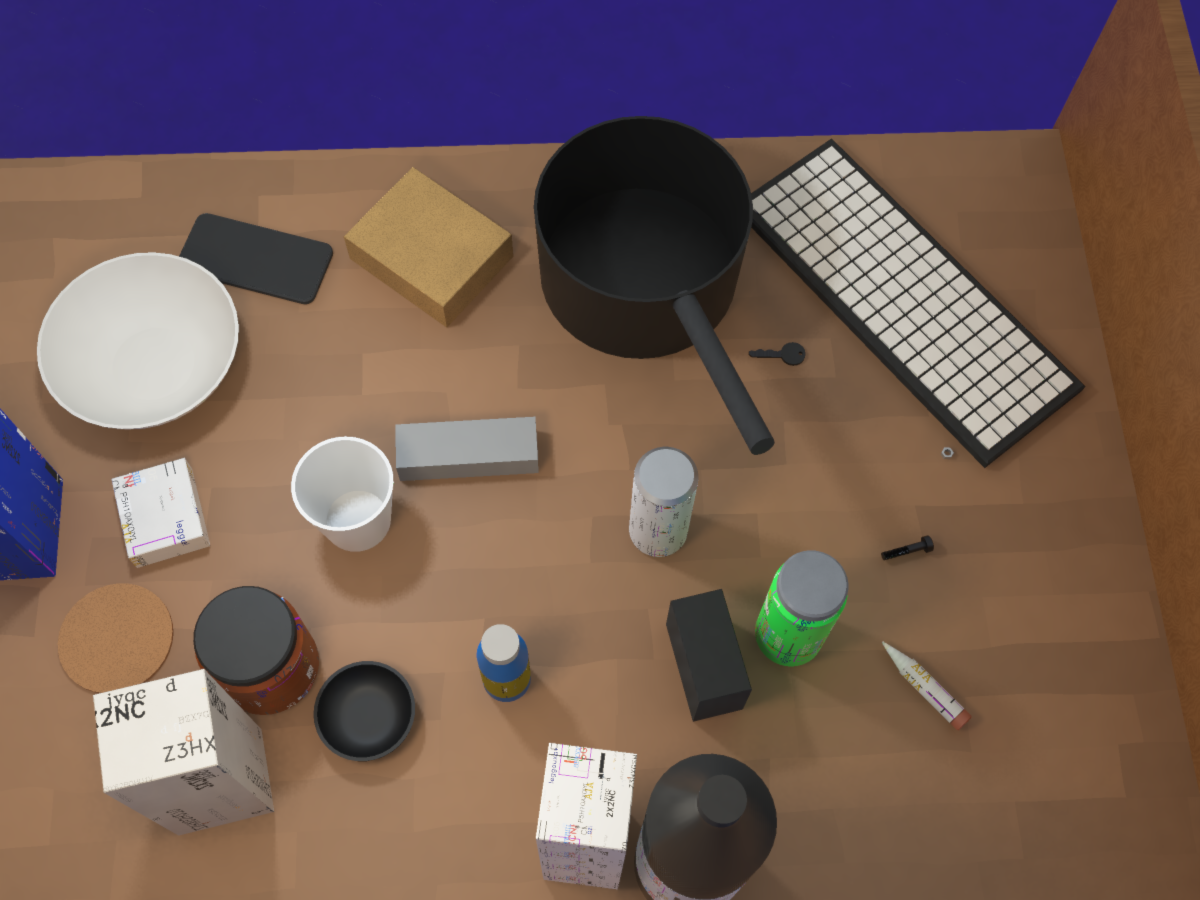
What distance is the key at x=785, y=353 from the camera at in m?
1.35
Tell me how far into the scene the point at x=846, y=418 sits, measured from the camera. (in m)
1.32
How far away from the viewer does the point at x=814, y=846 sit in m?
1.17
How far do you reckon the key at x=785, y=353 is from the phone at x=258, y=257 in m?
0.52
